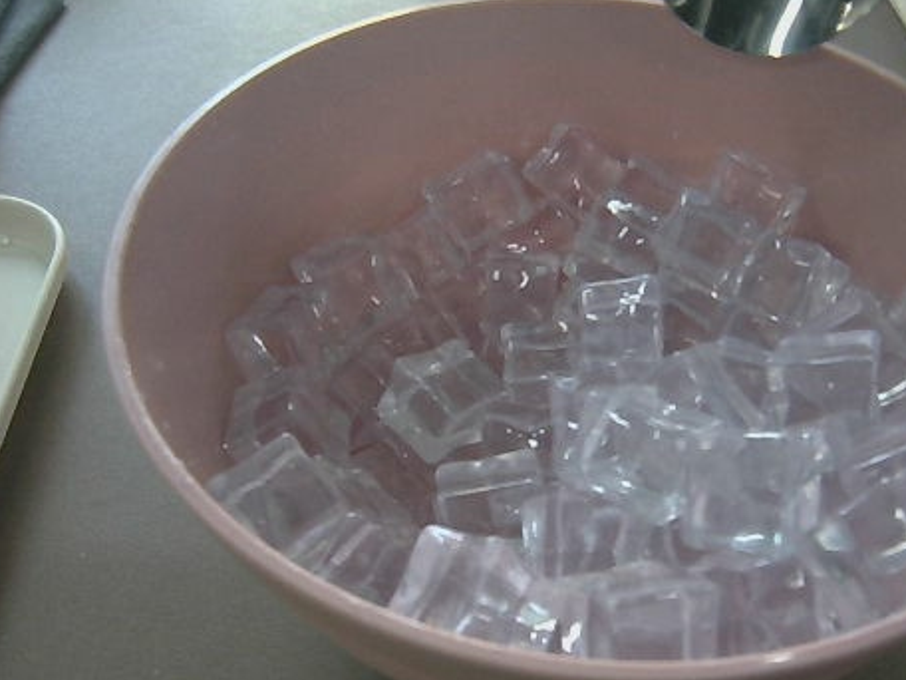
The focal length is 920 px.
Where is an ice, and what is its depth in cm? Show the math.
Location: (438, 394)
Opposite edges: (401, 437), (477, 361)
Size in pixels = √((477 - 401)² + (437 - 361)²) = 107 px
Physical size ≈ 2.8 cm
Depth = focal length × physical size / size in pixels = 920 × 2.8 / 107 = 24.1 cm
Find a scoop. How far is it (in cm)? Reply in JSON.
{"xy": [773, 2], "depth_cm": 22.8}
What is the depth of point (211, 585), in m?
0.246
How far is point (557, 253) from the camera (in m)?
0.258
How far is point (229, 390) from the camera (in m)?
0.218
